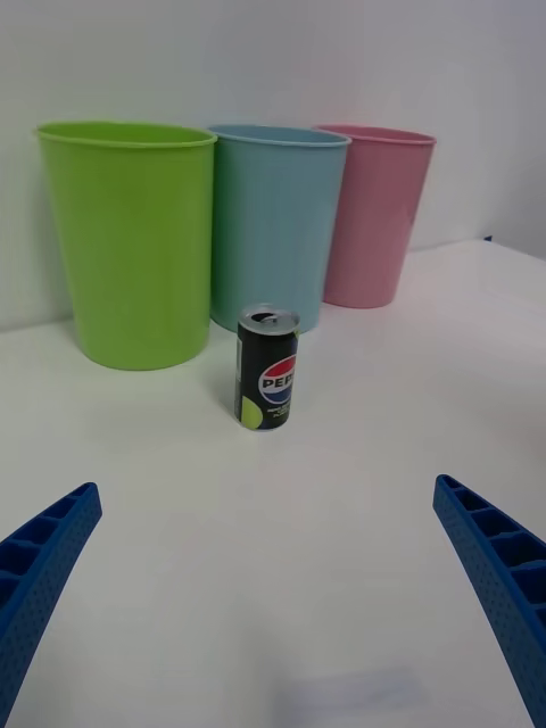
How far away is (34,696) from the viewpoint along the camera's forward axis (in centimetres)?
22.0

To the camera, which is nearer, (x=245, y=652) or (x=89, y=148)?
(x=245, y=652)

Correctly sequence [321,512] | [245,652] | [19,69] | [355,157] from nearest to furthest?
[245,652] → [321,512] → [19,69] → [355,157]

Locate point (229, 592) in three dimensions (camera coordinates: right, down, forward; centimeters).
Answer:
(-2.6, 13.8, 27.3)

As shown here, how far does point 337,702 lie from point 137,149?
396 millimetres

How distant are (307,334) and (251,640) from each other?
38.0 cm

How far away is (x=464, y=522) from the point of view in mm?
131

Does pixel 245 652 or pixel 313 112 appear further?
pixel 313 112

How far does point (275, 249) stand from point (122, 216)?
171mm

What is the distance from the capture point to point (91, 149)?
13.93 inches

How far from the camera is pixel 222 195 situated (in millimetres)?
477

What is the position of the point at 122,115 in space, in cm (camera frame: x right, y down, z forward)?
(-16.2, -27.4, 48.3)

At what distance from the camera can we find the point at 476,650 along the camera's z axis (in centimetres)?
25.3

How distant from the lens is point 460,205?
2.951ft

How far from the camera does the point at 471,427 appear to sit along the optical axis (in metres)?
0.426

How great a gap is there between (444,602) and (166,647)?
0.552 ft

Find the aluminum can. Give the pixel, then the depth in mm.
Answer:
(265,367), 370 mm

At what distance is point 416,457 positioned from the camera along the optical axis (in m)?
0.385
